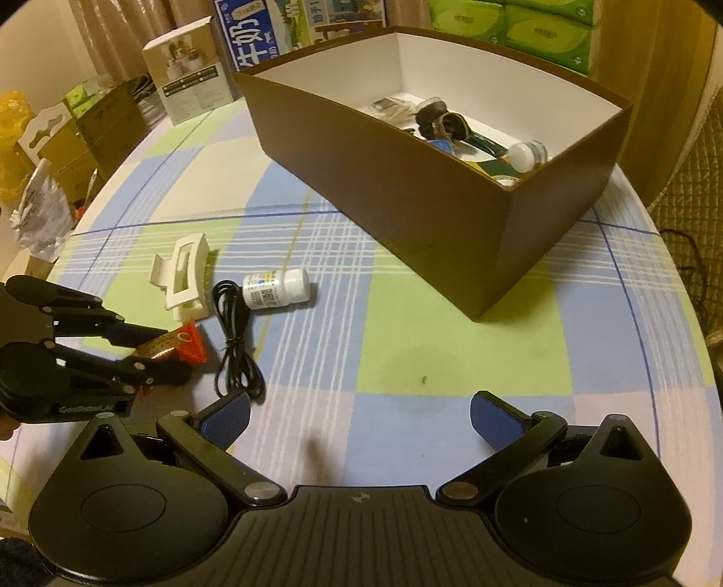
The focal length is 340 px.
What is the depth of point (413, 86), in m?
0.421
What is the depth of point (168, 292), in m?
0.250
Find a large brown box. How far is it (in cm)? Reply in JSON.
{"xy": [468, 233], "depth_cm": 17.4}
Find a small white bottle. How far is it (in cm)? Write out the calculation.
Location: (279, 288)
Endpoints: (274, 271), (278, 307)
Size in the image = √((278 − 274)² + (307 − 271)²) = 36 px
Physical size ≈ 2.7 cm
Depth = focal length × physical size ÷ size in the image = 340 × 2.7 ÷ 36 = 25.5 cm
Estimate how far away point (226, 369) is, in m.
0.235
